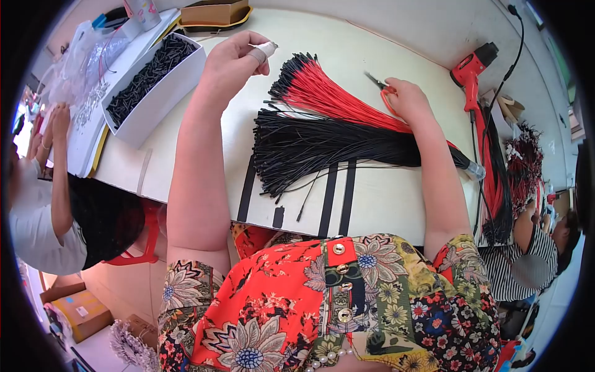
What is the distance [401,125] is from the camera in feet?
1.058

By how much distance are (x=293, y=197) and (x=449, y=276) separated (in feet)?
0.857

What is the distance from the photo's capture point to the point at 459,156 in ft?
1.048

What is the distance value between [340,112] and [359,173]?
4.53 inches

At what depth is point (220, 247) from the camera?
0.844 feet

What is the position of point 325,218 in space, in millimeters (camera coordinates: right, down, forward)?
(39, 49, 297)

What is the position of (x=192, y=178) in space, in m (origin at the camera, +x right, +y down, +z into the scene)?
(-0.127, -0.011, 0.198)

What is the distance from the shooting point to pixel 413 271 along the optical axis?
0.579 ft

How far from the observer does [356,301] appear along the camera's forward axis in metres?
0.154

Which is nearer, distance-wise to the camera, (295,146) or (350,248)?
(350,248)

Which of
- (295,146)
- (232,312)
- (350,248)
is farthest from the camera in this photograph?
(295,146)

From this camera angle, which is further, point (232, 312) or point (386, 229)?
point (386, 229)

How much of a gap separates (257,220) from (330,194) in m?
0.122

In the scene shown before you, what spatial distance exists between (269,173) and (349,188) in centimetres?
13.3

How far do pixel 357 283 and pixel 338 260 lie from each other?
4.4 centimetres

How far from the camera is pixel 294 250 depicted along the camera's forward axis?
23.5cm

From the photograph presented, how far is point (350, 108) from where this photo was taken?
317 millimetres

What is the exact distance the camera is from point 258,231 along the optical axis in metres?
0.468

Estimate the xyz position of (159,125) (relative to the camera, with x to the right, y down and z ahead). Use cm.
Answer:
(-27.6, -12.1, 28.4)

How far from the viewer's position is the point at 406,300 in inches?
5.86

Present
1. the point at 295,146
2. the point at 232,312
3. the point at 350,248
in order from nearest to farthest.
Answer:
1. the point at 232,312
2. the point at 350,248
3. the point at 295,146

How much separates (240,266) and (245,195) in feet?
0.369
